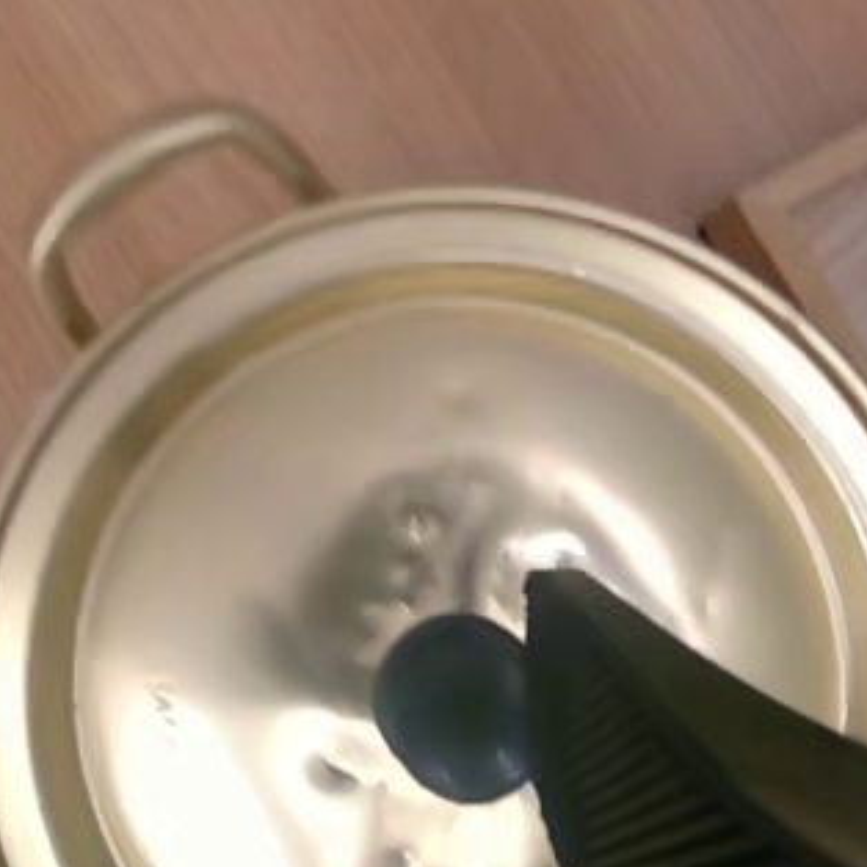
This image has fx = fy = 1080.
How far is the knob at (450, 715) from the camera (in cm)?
15.6
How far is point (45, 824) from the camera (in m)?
0.182
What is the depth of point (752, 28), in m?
0.267
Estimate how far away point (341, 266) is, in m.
0.188
